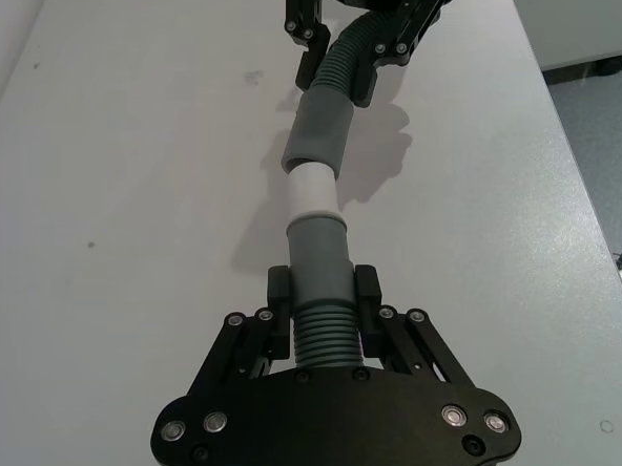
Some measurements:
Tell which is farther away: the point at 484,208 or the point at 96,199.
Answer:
The point at 96,199.
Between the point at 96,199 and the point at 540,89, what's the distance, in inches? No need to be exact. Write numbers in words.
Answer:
Thirteen inches.
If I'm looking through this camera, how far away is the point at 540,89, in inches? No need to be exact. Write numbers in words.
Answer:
Ten inches.
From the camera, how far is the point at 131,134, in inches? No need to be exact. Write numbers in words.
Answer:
Fourteen inches.
